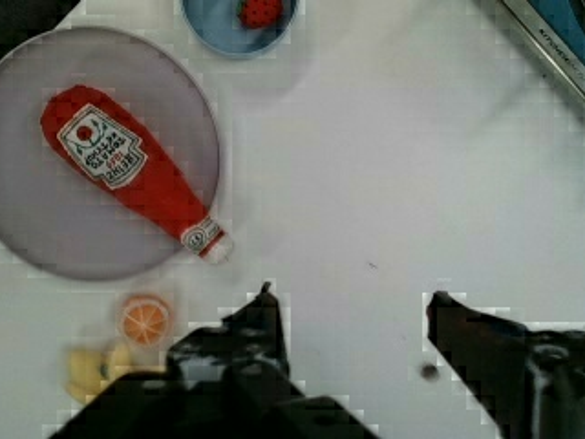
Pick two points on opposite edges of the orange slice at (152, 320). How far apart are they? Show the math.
True span ≈ 5.1 cm
Edges: (119, 320), (172, 320)
Span in pixels = 172 − 119 = 53 px
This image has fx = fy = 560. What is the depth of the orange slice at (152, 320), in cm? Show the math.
Distance = focal length × true span / span in pixels = 560 × 5.1 / 53 = 53.9 cm
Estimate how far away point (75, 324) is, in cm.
54.8
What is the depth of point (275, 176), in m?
0.551
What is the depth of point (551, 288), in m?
0.545
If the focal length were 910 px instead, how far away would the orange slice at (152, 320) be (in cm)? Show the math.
Distance = focal length × true span / span in pixels = 910 × 5.1 / 53 = 87.6 cm
